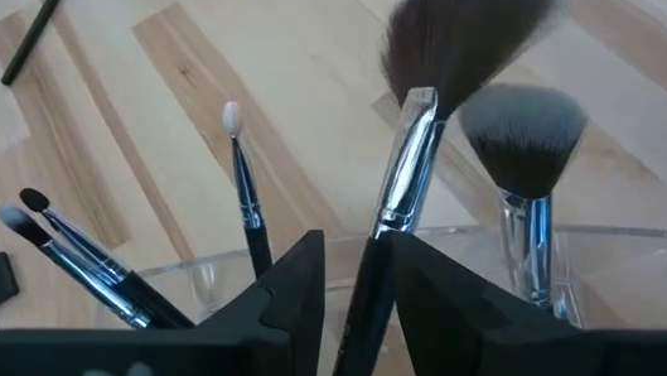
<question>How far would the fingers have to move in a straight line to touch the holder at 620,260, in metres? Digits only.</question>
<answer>0.16</answer>
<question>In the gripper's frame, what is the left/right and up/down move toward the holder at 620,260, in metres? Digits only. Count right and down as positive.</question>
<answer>[0.13, 0.05]</answer>
